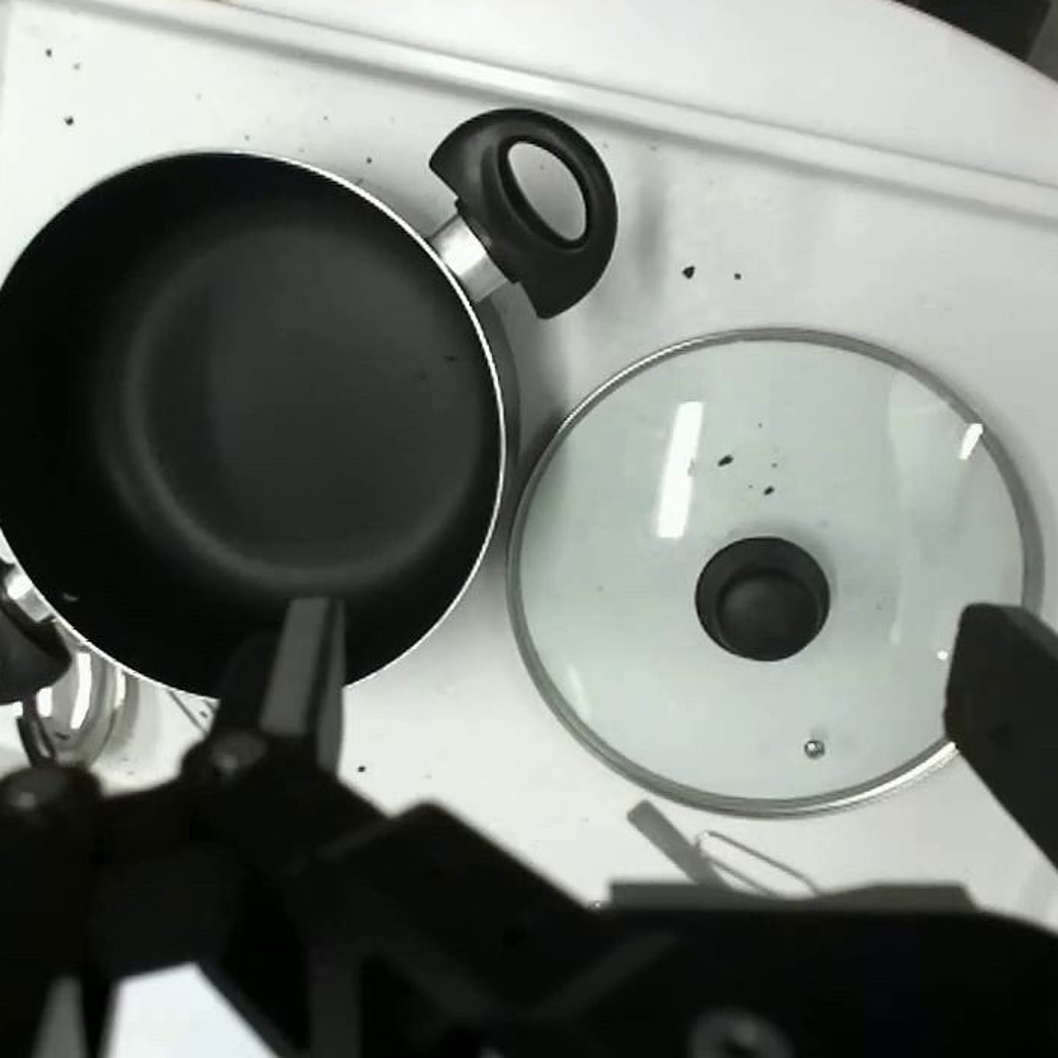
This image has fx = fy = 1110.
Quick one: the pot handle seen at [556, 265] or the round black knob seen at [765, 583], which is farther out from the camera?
The round black knob
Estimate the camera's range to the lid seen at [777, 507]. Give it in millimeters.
Roughly 543mm
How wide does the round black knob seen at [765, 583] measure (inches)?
Roughly 2.3in
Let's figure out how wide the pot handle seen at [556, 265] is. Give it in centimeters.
Roughly 5.4cm
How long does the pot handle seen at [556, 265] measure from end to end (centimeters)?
Roughly 7.7cm
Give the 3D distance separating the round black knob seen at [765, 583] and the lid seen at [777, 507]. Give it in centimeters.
Roughly 5.8cm
